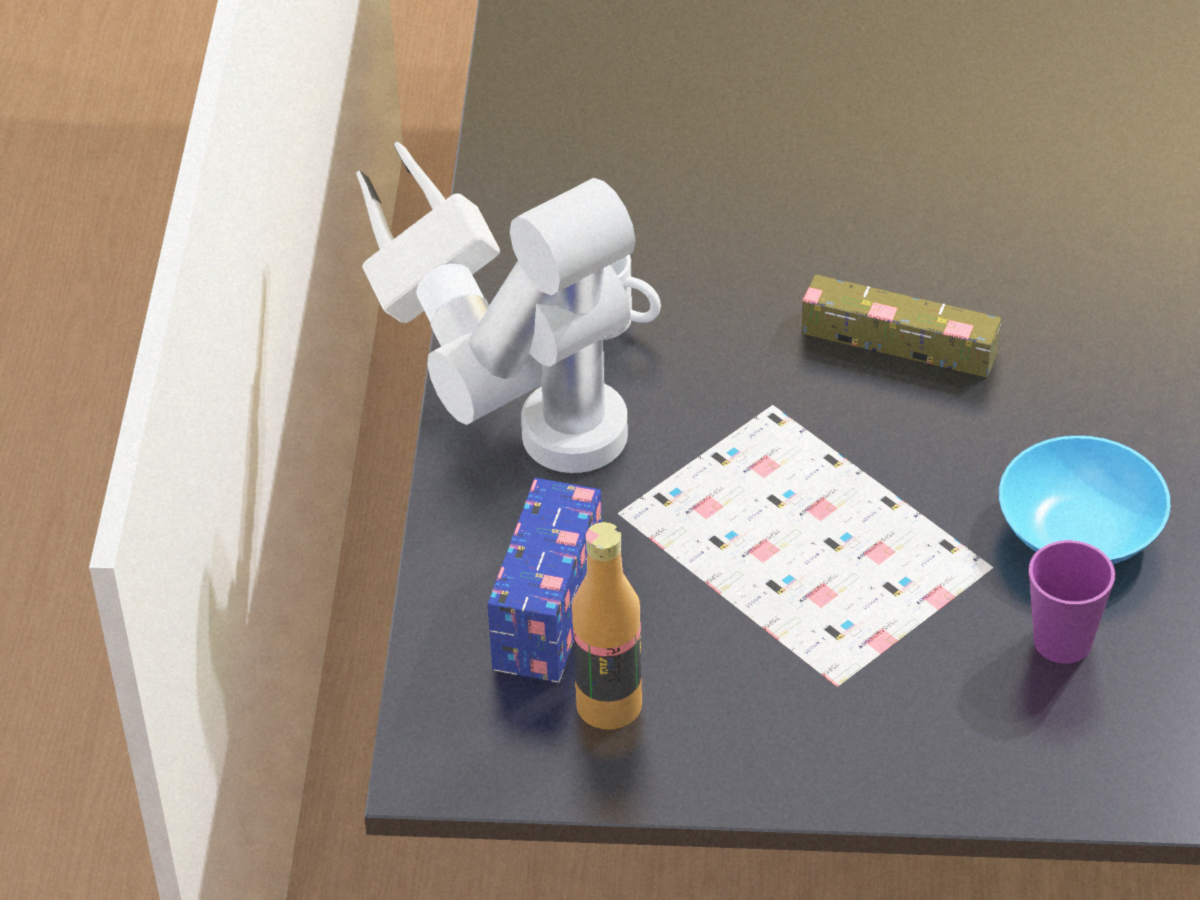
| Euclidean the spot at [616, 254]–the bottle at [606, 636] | 1.2 feet |
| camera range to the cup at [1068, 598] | 9.7 feet |
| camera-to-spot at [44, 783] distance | 12.1 feet |
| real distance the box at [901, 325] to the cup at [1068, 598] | 1.2 feet |
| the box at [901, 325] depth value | 10.5 feet |
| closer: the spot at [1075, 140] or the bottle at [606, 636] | the bottle at [606, 636] |
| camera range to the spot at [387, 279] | 10.4 feet |
